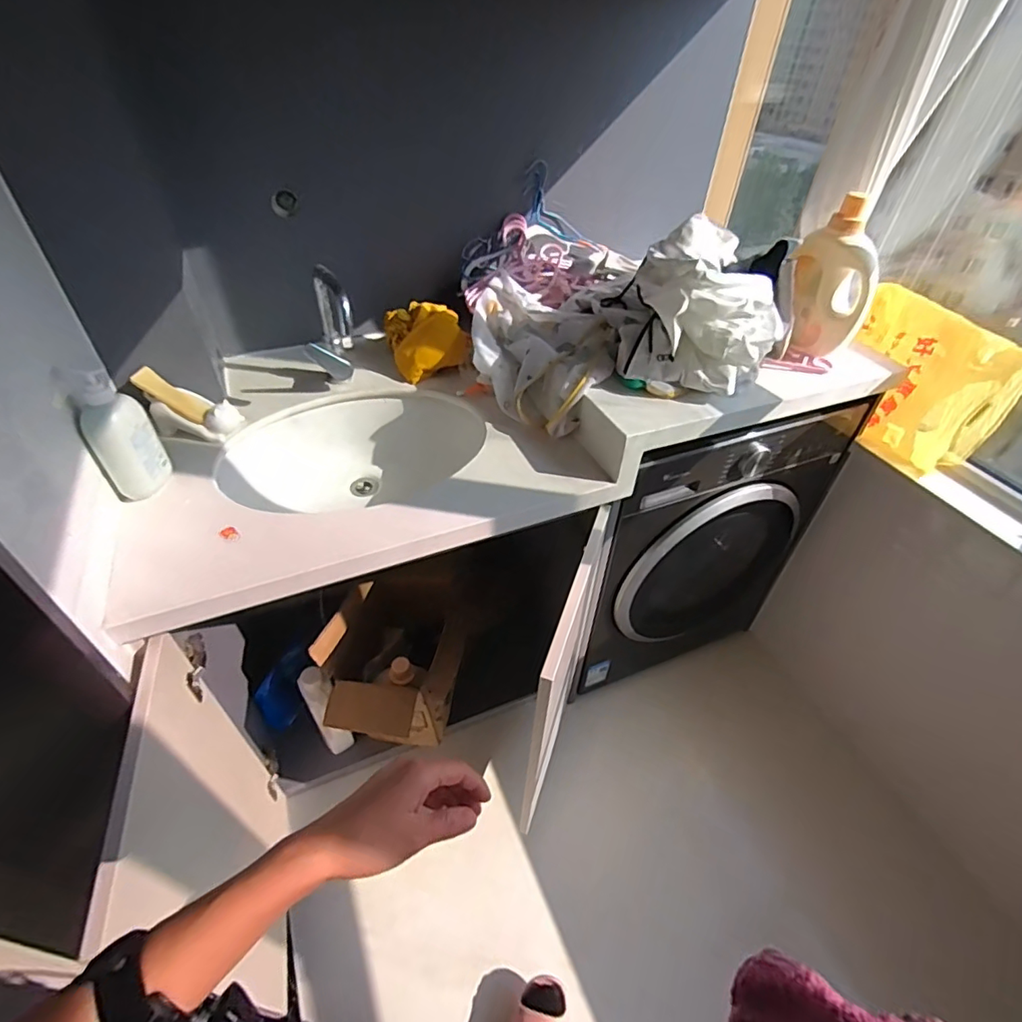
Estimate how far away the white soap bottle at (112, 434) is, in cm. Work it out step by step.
Opposite edges: (74, 369), (141, 501)
Physical size: about 21.6 cm
Apparent size = sqrt((141 - 74)^2 + (501 - 369)^2) = 148 px
Focal length: about 520 px
Depth = focal length * physical size / apparent size = 520 * 21.6 / 148 = 75.9 cm
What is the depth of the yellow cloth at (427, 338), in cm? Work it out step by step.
Opposite edges: (394, 363), (467, 333)
Physical size: about 17.0 cm
Apparent size = sqrt((467 - 394)^2 + (363 - 333)^2) = 79 px
Depth = focal length * physical size / apparent size = 520 * 17.0 / 79 = 111.9 cm
